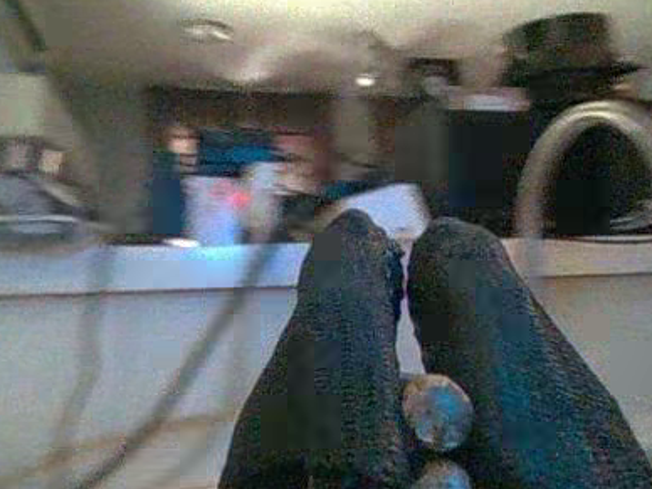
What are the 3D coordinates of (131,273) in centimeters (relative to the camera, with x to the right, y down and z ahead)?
(-15.3, 2.2, 54.4)

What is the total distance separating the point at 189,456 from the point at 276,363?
1.720 feet

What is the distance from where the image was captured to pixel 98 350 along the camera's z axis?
0.548 metres

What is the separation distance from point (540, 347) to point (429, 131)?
770 mm

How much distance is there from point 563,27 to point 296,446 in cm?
84.6

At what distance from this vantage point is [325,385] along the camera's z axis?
6.5 cm

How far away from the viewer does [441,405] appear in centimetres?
6.7

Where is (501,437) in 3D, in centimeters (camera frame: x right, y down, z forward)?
(1.6, 1.8, 6.3)

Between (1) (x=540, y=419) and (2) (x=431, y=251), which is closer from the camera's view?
(1) (x=540, y=419)

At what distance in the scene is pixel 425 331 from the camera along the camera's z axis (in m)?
0.086

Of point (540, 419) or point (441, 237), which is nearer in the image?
point (540, 419)

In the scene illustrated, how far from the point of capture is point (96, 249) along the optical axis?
0.537 m

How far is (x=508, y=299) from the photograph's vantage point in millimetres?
77

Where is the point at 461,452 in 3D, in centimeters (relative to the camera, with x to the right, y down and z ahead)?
(1.3, 2.0, 6.6)

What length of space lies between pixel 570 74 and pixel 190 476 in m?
0.605

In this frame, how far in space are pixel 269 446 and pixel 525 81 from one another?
0.815m

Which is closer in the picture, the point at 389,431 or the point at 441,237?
the point at 389,431

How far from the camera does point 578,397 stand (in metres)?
0.065

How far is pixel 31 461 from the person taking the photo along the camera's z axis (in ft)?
1.759

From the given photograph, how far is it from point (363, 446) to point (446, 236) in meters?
0.039

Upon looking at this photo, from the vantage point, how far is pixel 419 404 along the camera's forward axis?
0.068m
